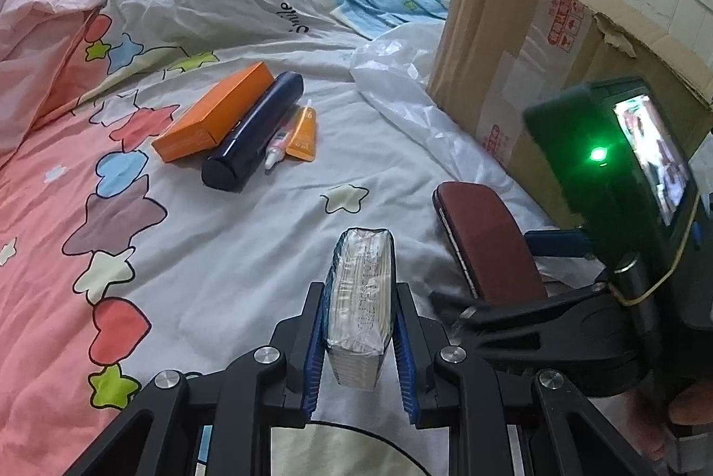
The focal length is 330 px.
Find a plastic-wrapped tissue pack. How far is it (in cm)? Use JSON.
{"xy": [363, 302], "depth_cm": 9.7}
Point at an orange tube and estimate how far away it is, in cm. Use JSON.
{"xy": [300, 136], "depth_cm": 26.7}
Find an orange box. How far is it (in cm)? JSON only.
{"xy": [215, 112], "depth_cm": 21.8}
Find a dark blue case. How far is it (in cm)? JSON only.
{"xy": [254, 131], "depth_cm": 23.5}
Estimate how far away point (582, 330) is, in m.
0.090
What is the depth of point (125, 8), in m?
0.309
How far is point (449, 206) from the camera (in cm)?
21.4
